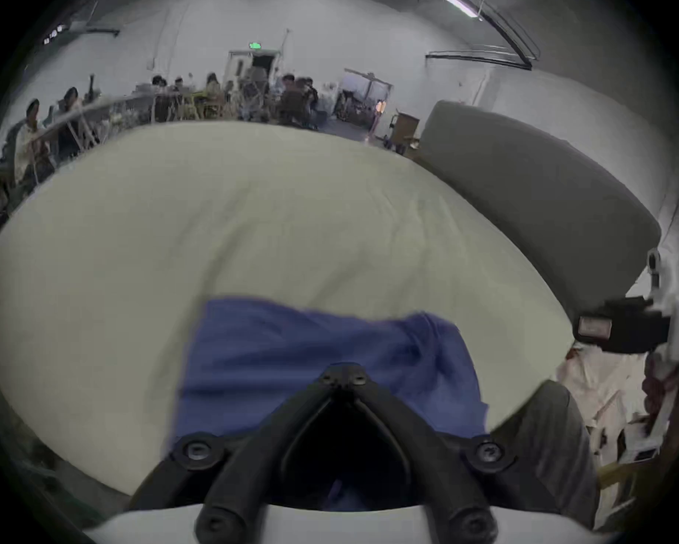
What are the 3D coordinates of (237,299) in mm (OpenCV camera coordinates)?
(-98, 26, 186)

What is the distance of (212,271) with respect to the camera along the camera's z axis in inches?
7.87

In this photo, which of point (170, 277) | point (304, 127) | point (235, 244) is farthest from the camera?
point (304, 127)

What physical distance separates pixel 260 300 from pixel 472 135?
4.014ft

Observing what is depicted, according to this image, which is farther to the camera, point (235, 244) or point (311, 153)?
point (311, 153)

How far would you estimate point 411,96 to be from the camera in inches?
204.77

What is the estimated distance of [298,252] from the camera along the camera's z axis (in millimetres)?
260

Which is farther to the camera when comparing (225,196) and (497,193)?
(497,193)

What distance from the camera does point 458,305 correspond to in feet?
0.91

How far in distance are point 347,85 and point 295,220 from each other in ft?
23.96

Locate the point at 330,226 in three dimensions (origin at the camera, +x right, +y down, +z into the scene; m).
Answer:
(-0.014, -0.070, 0.322)

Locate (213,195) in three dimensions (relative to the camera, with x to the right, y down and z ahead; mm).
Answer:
(-215, -130, 302)

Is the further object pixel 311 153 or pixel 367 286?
pixel 311 153

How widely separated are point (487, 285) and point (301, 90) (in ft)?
14.46

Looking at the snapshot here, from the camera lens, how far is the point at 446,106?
93.1 centimetres

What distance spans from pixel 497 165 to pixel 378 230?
83.9 centimetres

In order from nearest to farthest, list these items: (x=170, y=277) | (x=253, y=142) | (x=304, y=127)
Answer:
1. (x=170, y=277)
2. (x=253, y=142)
3. (x=304, y=127)

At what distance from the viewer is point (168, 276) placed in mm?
175

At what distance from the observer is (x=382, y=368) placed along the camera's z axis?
0.14m

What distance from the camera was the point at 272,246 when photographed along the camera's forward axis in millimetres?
253

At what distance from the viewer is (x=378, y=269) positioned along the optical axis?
0.28 metres

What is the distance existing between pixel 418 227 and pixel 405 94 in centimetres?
773.1

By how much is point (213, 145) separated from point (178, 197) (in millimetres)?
390
